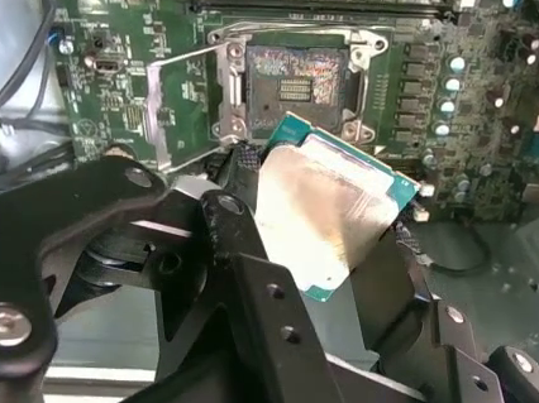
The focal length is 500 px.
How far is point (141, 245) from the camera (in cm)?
10.2
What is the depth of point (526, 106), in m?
0.297
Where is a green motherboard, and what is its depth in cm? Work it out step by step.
Pixel: (404, 44)
Edges: (58, 79), (534, 79)
Apparent size = 534 - 58 = 476 px
True size ≈ 28.3 cm
Depth = focal length · true size / apparent size = 500 · 28.3 / 476 = 29.7 cm
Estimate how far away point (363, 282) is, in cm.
14.8
